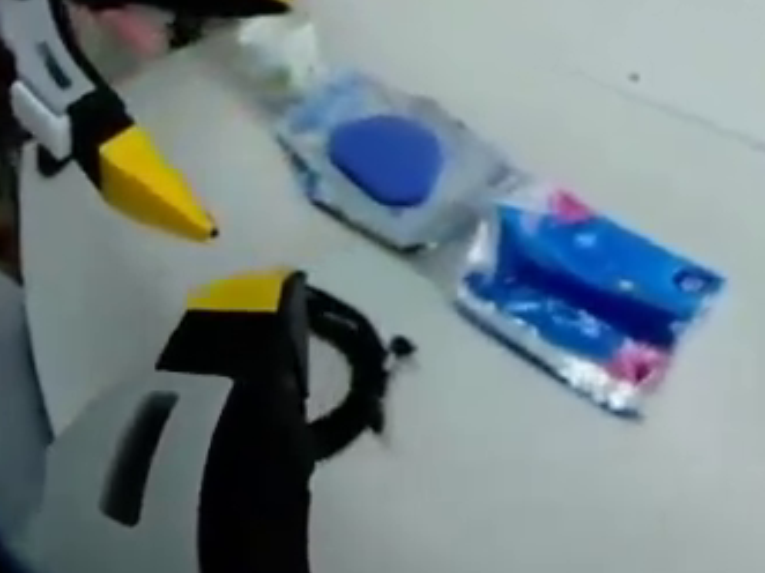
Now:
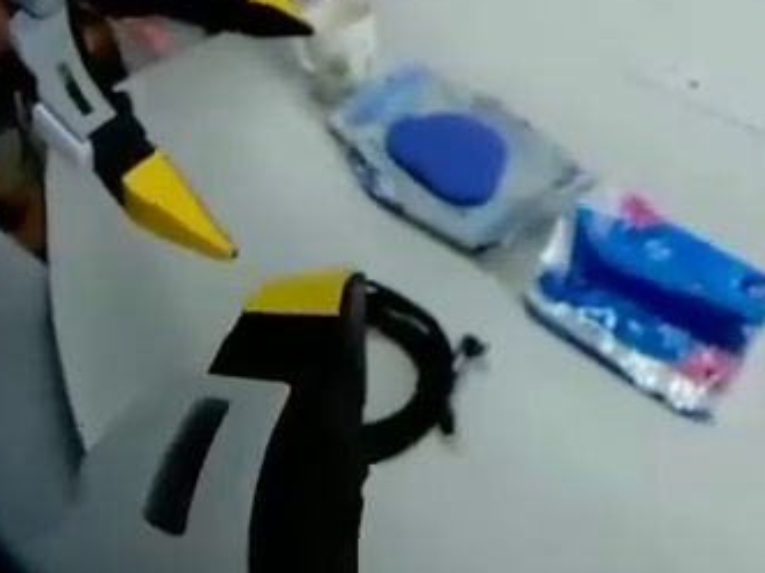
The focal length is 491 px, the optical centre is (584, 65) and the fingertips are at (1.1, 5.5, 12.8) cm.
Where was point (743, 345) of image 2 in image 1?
[673, 341]
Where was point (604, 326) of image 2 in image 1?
[531, 324]
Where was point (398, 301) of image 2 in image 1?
[332, 303]
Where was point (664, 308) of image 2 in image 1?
[593, 305]
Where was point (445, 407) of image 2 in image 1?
[375, 407]
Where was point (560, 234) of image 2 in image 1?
[485, 234]
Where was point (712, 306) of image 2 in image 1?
[642, 302]
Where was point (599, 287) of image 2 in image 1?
[527, 285]
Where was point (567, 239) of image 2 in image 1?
[493, 238]
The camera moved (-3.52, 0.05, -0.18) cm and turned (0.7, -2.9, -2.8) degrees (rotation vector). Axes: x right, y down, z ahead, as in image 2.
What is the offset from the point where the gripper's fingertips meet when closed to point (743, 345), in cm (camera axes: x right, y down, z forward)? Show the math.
Same point in image 1: (673, 341)
Lens distortion: too large to triangulate
Depth by eye ≈ 22.2 cm
Right of the camera ≈ 8.5 cm
Down from the camera ≈ 15.0 cm
Offset = (right, down, depth) − fingertips = (8.5, 15.0, 22.2) − (1.1, 5.5, 12.8) = (7.4, 9.5, 9.4) cm
Would closing now pinch that exact spot? no
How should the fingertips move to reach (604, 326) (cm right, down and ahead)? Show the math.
Same point in image 1: (531, 324)
Lens distortion: too large to triangulate
Depth by eye ≈ 24.4 cm
Right of the camera ≈ 1.1 cm
Down from the camera ≈ 14.5 cm
Offset = (right, down, depth) − fingertips = (1.1, 14.5, 24.4) − (1.1, 5.5, 12.8) = (0.0, 9.0, 11.6) cm
Would closing now pinch that exact spot? no
